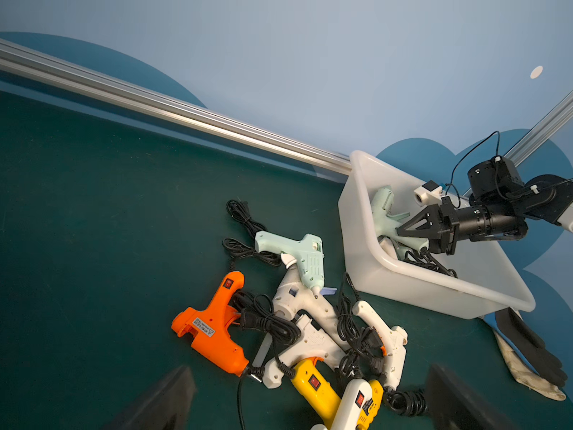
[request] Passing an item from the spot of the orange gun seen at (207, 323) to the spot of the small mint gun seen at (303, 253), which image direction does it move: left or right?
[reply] right
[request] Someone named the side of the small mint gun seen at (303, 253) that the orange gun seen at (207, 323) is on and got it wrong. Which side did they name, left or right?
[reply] right
